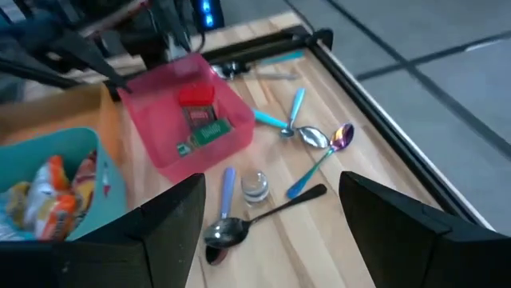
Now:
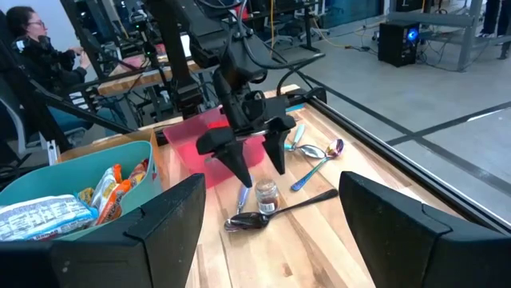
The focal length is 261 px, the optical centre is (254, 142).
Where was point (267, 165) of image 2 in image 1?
[255, 150]
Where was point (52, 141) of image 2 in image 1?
out of view
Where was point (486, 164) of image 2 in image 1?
[471, 103]
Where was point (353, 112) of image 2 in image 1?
[346, 29]
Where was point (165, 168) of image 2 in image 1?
[126, 141]
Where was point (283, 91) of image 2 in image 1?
[278, 25]
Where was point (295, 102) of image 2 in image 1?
[293, 46]
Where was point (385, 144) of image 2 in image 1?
[404, 137]
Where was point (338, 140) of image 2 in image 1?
[348, 125]
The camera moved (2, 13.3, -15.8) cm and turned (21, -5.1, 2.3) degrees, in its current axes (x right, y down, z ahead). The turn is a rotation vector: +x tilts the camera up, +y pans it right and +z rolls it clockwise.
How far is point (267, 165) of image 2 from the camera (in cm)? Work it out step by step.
Same point in image 1: (255, 150)
Lens distortion: small
With the camera's turn undone = (255, 150) rotated by (-21, 5.1, -2.3) degrees = (282, 251)
Disparity in y = 251 - 165 = 86 px
Pixels from centre = 251 - 142 = 109 px
Depth = (focal length · move down - pixels from centre · move ahead) / disparity = (261 · 13.3 - 109 · (-15.8)) / 86 = (3471.3 - (-1722.2)) / 86 = 5193.5 / 86 = 60.4 cm
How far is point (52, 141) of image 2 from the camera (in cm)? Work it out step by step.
Same point in image 1: out of view, so can't triangulate
Depth by eye ≈ 68.1 cm
